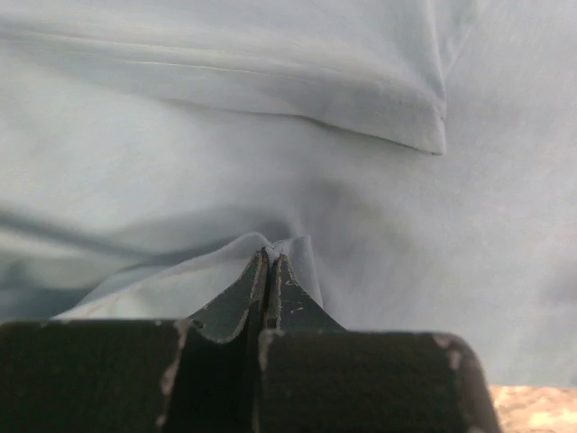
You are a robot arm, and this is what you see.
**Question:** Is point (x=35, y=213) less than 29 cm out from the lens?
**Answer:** yes

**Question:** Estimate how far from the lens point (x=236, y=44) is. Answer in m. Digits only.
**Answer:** 0.131

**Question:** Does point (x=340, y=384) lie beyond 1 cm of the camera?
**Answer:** yes

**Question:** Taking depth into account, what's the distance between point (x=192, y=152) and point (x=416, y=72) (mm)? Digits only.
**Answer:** 107

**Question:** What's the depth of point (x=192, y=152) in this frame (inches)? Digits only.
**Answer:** 6.1

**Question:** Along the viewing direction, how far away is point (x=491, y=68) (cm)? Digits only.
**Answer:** 17.0

